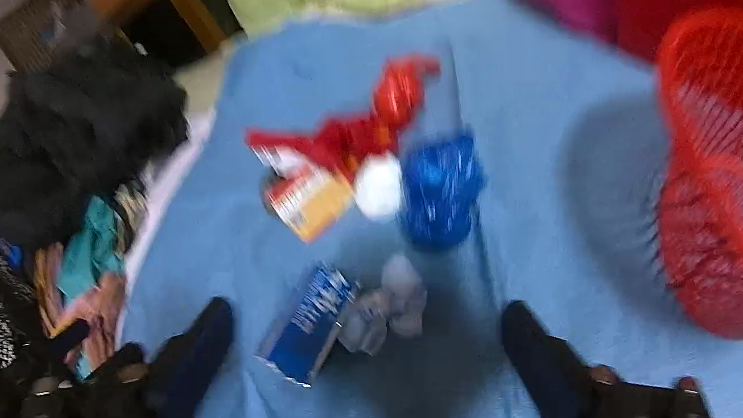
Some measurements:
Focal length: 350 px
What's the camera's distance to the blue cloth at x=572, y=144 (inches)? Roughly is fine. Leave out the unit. 11
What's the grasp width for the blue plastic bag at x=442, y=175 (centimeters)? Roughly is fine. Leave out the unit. 6
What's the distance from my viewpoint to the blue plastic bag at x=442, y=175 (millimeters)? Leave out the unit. 241
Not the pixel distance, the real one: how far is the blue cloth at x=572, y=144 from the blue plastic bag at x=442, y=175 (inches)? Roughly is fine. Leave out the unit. 6
